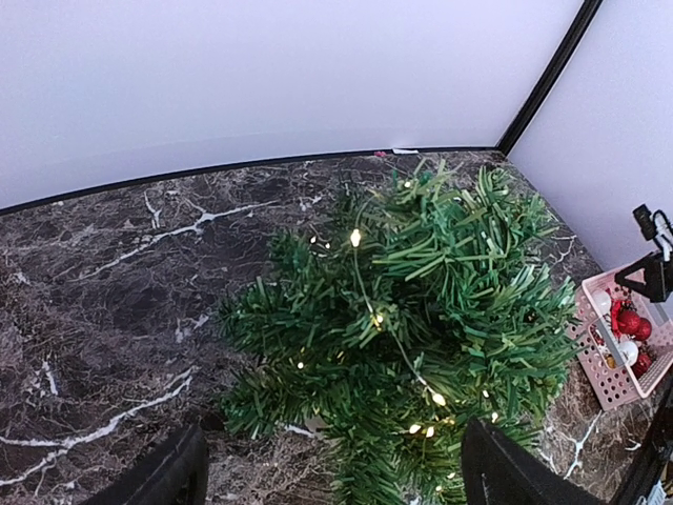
Q1. what move, relative to the hand itself, reaches the tree at pixel [421, 305]
Answer in mm. Tell me briefly.
A1. Should be 38 mm right, 5 mm up and 67 mm forward.

